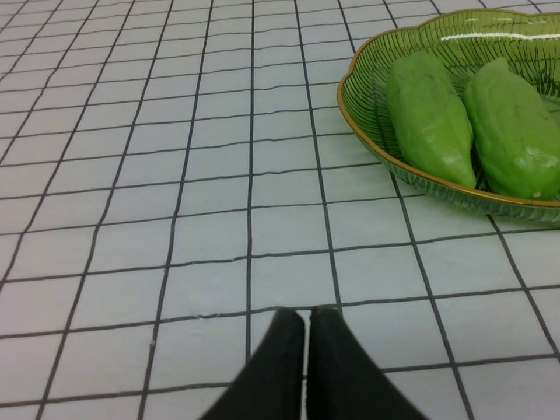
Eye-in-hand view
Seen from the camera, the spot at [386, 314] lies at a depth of 26.4 centimeters.
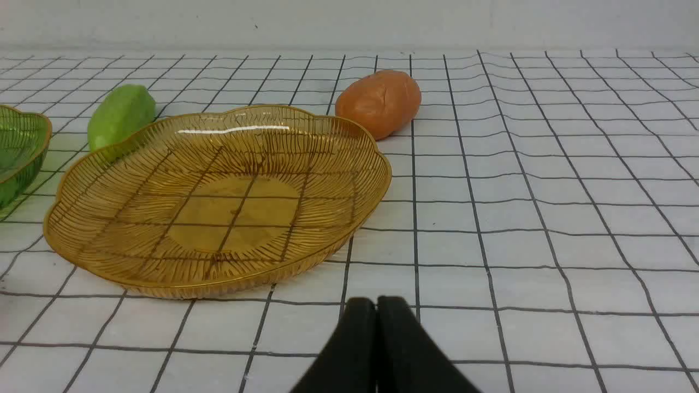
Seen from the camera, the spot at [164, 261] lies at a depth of 35.7 centimeters.
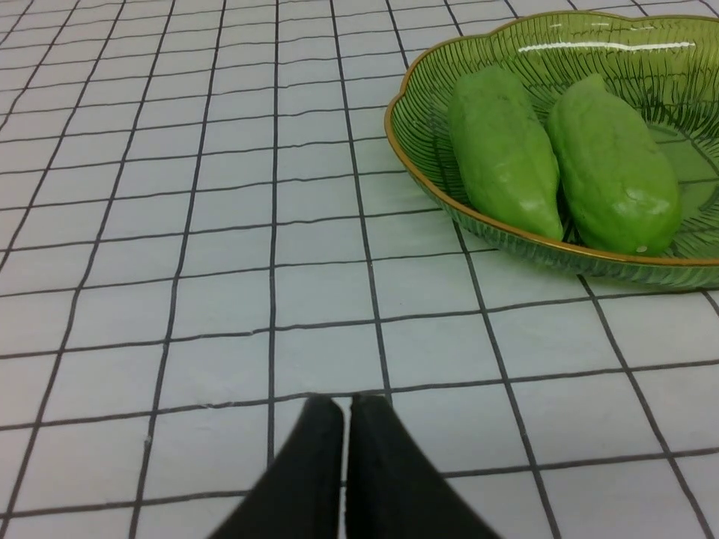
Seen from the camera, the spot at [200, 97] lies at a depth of 47.5 centimeters.
